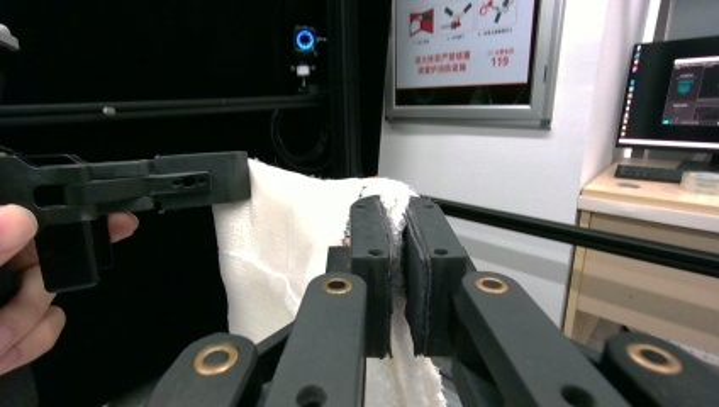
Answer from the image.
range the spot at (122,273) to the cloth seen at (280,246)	117 centimetres.
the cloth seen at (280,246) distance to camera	18 centimetres.
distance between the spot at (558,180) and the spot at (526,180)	10 centimetres.
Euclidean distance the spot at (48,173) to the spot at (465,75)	128 centimetres.
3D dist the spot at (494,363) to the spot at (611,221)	123 centimetres.
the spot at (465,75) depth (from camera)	124 centimetres.
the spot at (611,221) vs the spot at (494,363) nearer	The spot at (494,363).
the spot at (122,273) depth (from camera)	111 centimetres.
